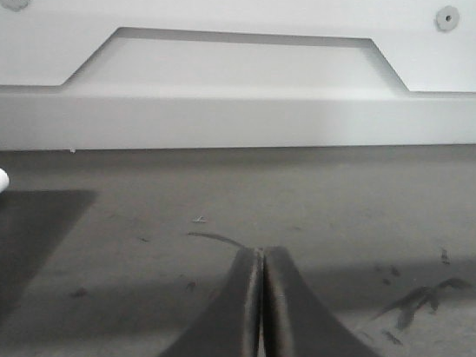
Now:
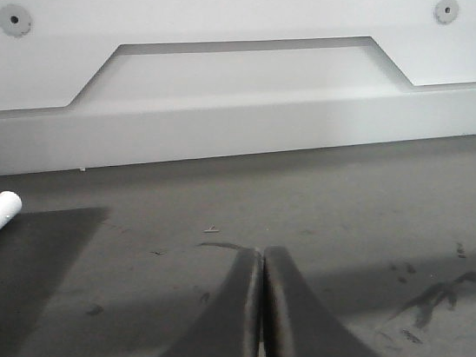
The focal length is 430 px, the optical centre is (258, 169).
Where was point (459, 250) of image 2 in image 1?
[443, 256]
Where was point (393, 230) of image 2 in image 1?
[379, 232]
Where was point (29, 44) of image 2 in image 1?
[26, 20]
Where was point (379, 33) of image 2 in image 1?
[379, 36]
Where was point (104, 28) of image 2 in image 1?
[104, 9]
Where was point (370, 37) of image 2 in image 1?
[370, 40]
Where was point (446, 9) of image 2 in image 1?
[447, 18]
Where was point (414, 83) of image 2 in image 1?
[410, 89]
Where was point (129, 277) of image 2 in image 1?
[115, 262]
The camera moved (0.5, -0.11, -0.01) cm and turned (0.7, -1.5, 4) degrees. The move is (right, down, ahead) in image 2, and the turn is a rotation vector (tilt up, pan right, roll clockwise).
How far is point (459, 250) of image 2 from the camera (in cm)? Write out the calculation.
Match in image 1: (443, 256)
Lens distortion: small
With the camera's turn undone = (443, 256) rotated by (-0.7, 1.5, -4) degrees = (463, 249)
Shift in x = 463 - 459 = 4 px, too small to triangulate
Depth by eye ≈ 50.3 cm
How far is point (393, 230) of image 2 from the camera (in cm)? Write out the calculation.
Match in image 1: (379, 232)
Lens distortion: small
With the camera's turn undone = (379, 232) rotated by (-0.7, 1.5, -4) degrees = (396, 229)
Shift in x = 396 - 393 = 3 px, too small to triangulate
Depth by eye ≈ 56.2 cm
